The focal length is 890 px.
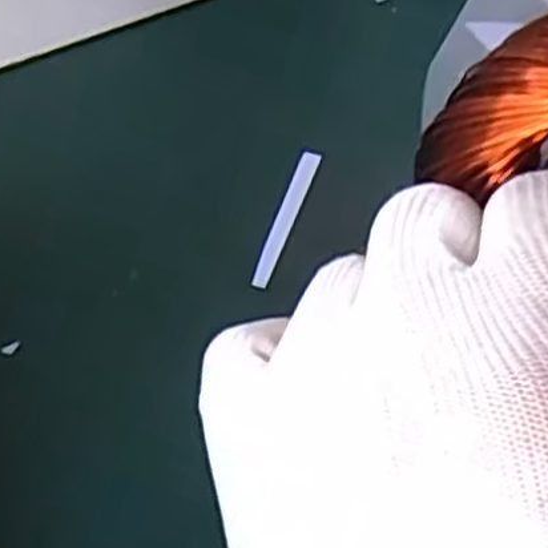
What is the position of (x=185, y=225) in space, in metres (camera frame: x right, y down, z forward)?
(-0.035, -0.019, 0.355)

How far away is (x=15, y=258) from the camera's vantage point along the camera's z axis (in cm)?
33.9

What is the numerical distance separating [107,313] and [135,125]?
0.359 ft

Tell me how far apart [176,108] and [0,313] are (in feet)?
0.447

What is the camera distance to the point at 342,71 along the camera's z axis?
45.3 cm

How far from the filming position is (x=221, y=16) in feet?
1.499

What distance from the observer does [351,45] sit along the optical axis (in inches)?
18.26

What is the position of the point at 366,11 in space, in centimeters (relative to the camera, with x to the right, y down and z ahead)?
(4.9, -14.0, 47.7)

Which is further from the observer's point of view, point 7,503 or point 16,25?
point 16,25

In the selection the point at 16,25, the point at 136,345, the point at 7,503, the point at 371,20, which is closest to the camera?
the point at 7,503

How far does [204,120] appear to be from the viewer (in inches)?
15.93

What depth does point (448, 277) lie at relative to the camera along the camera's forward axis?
0.150 metres

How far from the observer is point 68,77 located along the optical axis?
41.3cm

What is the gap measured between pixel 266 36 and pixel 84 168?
5.31 inches

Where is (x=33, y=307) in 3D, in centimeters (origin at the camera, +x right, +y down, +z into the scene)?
(-8.7, 1.2, 32.3)

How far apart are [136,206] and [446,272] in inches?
8.99

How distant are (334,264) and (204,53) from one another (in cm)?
28.2

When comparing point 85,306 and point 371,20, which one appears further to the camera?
point 371,20

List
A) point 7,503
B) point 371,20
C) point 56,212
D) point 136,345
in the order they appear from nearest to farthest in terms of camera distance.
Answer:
point 7,503 < point 136,345 < point 56,212 < point 371,20

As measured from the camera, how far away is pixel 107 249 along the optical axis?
0.344 metres

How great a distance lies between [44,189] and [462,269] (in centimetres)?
24.9

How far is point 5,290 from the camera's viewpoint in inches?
12.88

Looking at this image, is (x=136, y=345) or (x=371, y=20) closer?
(x=136, y=345)
